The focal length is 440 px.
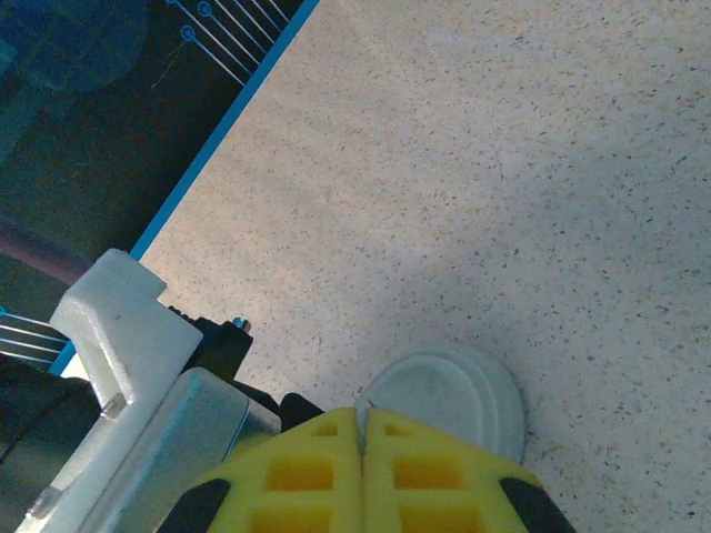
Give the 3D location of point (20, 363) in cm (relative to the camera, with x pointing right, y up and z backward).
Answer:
(-12.7, -3.5, -16.3)

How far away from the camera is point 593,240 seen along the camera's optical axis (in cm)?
25.8

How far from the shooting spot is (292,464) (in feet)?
0.233

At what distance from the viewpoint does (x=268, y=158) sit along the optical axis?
492 mm

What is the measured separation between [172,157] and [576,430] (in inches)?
23.25

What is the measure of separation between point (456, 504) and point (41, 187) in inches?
24.98

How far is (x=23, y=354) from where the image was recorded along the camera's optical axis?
59.7 centimetres

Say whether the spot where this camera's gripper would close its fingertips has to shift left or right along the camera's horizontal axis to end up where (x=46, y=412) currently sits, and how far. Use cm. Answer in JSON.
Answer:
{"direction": "left", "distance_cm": 10.3}

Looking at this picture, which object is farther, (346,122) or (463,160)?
(346,122)

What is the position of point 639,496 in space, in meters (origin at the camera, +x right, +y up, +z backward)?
(0.132, -0.106, -0.201)

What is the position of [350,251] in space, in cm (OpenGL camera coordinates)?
(-0.6, 1.6, -36.6)

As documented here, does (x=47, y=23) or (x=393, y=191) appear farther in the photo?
(x=47, y=23)

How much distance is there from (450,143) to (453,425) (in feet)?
0.744

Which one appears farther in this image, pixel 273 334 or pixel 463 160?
pixel 273 334

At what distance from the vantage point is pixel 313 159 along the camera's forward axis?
1.452 feet

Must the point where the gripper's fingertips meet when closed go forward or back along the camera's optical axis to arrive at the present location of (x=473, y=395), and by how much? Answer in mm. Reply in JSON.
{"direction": "forward", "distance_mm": 122}

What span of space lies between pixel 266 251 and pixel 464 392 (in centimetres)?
26.7

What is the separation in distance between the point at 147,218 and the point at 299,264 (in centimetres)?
35.0

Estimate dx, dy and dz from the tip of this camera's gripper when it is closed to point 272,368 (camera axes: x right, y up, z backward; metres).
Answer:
(-0.072, -0.046, -0.270)

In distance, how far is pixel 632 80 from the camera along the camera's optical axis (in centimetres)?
28.4

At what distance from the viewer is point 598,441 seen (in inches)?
8.59

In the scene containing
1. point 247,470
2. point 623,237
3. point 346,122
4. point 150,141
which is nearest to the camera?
point 247,470

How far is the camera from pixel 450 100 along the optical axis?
369 millimetres

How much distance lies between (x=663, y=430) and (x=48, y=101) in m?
0.643

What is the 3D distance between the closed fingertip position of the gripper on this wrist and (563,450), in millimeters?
180

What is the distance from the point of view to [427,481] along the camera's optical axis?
7.2cm

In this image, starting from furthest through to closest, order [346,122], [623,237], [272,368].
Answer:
[346,122] → [272,368] → [623,237]
